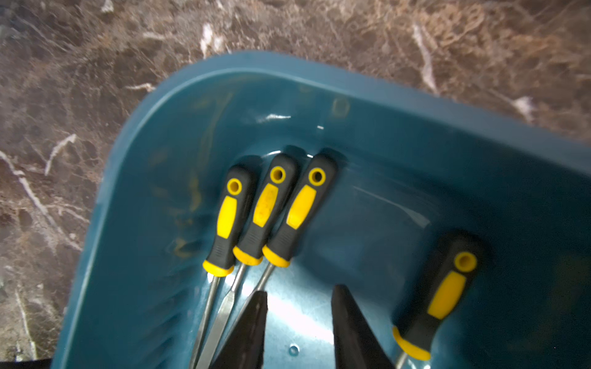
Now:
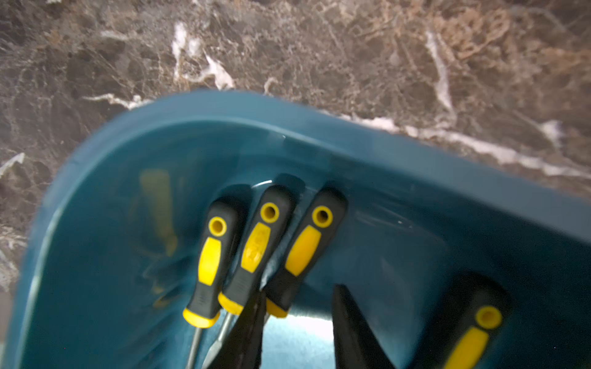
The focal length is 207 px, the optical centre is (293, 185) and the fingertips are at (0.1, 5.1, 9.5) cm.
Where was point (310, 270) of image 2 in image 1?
[308, 225]
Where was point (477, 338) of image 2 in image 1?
[456, 281]
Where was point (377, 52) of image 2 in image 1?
[371, 43]
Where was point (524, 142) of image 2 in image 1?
[499, 113]
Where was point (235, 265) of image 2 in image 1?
[248, 222]
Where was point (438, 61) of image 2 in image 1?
[423, 49]
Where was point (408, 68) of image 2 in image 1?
[397, 56]
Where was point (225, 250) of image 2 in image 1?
[240, 208]
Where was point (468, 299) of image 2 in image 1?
[447, 248]
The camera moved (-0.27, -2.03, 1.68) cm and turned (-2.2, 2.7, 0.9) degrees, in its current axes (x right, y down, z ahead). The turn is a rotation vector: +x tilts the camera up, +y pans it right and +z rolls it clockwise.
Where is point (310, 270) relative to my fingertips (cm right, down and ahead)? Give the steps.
In image 1: (308, 225)
Lens distortion: small
Without the rotation = (308, 225) rotated by (2.2, -2.7, -0.9) degrees = (299, 217)
Disparity in y = 217 - 270 = -53 px
Pixels from centre = 217 - 185 = 32 px
Depth = (focal length · move down - pixels from centre · move ahead) / disparity = (207 · (-2.03) - 32 · 1.68) / (-53) = (-420.21 - 53.76) / (-53) = -473.97 / (-53) = 8.9 cm
Right of the camera ≈ 0.8 cm
Down from the camera ≈ 3.5 cm
Offset = (right, down, depth) - fingertips = (0.8, 3.5, 8.9) - (0.1, 5.1, 9.5) = (0.7, -1.6, -0.6) cm
Between the fingers? maybe
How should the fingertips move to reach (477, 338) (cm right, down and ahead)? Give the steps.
In image 1: (456, 281)
Lens distortion: small
Without the rotation = (456, 281) rotated by (2.2, -2.7, -0.9) degrees = (440, 266)
Disparity in y = 266 - 338 = -72 px
Pixels from centre = 266 - 185 = 81 px
Depth = (focal length · move down - pixels from centre · move ahead) / disparity = (207 · (-2.03) - 81 · 1.68) / (-72) = (-420.21 - 136.08) / (-72) = -556.29 / (-72) = 7.7 cm
Right of the camera ≈ 6.9 cm
Down from the camera ≈ 5.4 cm
Offset = (right, down, depth) - fingertips = (6.9, 5.4, 7.7) - (0.1, 5.1, 9.5) = (6.8, 0.3, -1.8) cm
Between the fingers? no
